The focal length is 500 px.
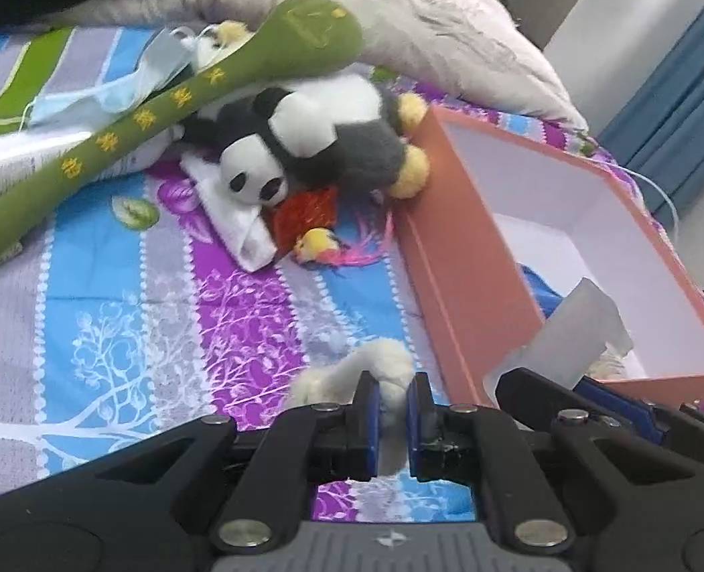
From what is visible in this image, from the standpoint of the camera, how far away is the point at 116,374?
12.13 inches

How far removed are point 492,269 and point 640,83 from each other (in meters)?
2.455

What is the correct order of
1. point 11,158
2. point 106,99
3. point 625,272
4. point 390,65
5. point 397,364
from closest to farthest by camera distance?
point 397,364 < point 11,158 < point 106,99 < point 625,272 < point 390,65

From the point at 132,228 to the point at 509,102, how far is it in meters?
0.741

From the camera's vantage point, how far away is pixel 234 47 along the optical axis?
440 mm

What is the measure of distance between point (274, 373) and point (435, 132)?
29.2 centimetres

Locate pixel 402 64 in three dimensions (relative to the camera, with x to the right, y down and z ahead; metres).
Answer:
(0.076, -0.348, 0.734)

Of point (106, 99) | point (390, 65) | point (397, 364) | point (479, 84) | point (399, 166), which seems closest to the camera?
point (397, 364)

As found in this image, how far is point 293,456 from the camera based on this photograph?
0.084 m

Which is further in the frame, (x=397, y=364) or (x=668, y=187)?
(x=668, y=187)

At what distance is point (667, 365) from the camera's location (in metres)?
0.512

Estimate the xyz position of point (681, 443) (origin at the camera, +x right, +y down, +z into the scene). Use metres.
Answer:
(0.131, 0.066, 0.164)

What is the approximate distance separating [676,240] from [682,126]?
610 mm

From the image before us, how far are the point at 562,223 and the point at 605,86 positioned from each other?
1938 millimetres

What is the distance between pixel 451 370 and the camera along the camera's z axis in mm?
414

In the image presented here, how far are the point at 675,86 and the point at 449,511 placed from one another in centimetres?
257.4

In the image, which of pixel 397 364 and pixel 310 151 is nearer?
pixel 397 364

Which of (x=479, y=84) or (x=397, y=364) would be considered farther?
(x=479, y=84)

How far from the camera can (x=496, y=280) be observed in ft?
1.238

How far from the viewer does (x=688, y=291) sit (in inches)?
19.55

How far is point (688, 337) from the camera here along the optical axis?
1.601 ft

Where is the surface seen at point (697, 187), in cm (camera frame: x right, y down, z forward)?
(170.1, -47.8, 202.1)

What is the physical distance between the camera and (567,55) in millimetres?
1903
